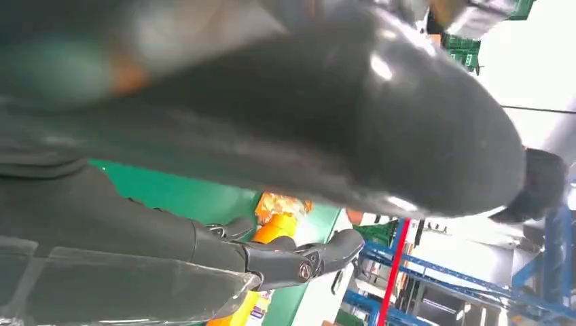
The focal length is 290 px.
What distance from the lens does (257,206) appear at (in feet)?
1.656

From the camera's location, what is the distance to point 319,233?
2.770 feet

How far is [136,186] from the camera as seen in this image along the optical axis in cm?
29.9

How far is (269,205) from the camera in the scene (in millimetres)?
521

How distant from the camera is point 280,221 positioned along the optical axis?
50.4cm
